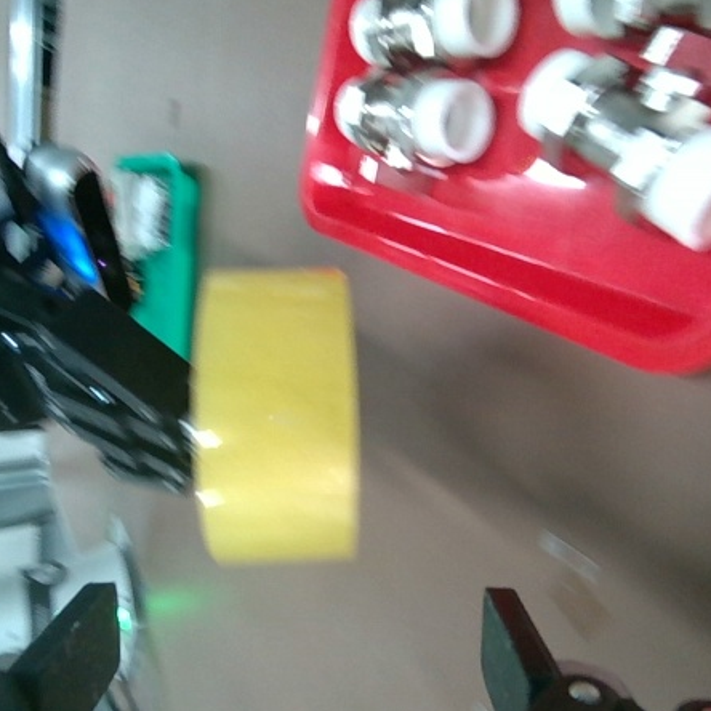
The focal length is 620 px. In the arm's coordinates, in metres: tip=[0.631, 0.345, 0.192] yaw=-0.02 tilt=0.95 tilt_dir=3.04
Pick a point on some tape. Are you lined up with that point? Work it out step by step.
Tape: pixel (279, 413)
Going straight down, the gripper lands at: (675, 489)
Gap right in the picture ≈ -0.041 m
Gap up in the picture ≈ 0.045 m
Picture right, in the arm's axes = (cos(yaw), sin(yaw)) = (cos(-0.02), sin(-0.02)) = (1.000, -0.020)
Picture up, in the arm's axes = (-sin(yaw), cos(yaw)) = (0.020, 1.000)
Move = gap right · picture right + gap up · picture up = -0.041 · (1.000, -0.020) + 0.045 · (0.020, 1.000) = (-0.040, 0.046) m
Goal = tip + move = (0.631, 0.345) + (-0.040, 0.046) = (0.591, 0.391) m
Length of the move = √((-0.040)² + 0.046²) = 0.061 m
Lined up (within 0.02 m)? 0.061 ≥ 0.02, so no
